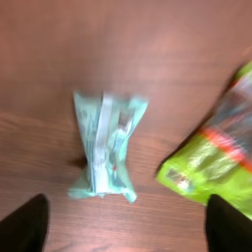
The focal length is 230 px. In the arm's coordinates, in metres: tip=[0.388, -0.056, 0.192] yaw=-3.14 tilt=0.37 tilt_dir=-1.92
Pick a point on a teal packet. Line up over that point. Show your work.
Teal packet: at (105, 143)
Going straight down, the gripper lands at: (103, 140)
Error right in the image ≈ 0.002 m
Error up in the image ≈ -0.002 m
Image right, in the arm's axes = (cos(yaw), sin(yaw)) = (cos(-3.14), sin(-3.14)) = (-1.000, -0.002)
Image up, in the arm's axes = (-sin(yaw), cos(yaw)) = (0.002, -1.000)
Move = error right × image right + error up × image up = 0.002 × (-1.000, -0.002) + (-0.002) × (0.002, -1.000) = (-0.002, 0.002) m
Target = tip + move = (0.388, -0.056) + (-0.002, 0.002) = (0.386, -0.054) m
Length of the move = √((-0.002)² + 0.002²) = 0.003 m
Lined up before moving (within 0.02 m)? 0.003 < 0.02, so yes
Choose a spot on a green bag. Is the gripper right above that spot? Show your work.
Green bag: at (235, 146)
Going straight down, the gripper lands at: (103, 140)
Error right in the image ≈ 0.159 m
Error up in the image ≈ -0.009 m
Image right, in the arm's axes = (cos(yaw), sin(yaw)) = (cos(-3.14), sin(-3.14)) = (-1.000, -0.002)
Image up, in the arm's axes = (-sin(yaw), cos(yaw)) = (0.002, -1.000)
Move = error right × image right + error up × image up = 0.159 × (-1.000, -0.002) + (-0.009) × (0.002, -1.000) = (-0.159, 0.009) m
Target = tip + move = (0.388, -0.056) + (-0.159, 0.009) = (0.229, -0.047) m
Length of the move = √((-0.159)² + 0.009²) = 0.159 m
Lined up (within 0.02 m)? 0.159 ≥ 0.02, so no
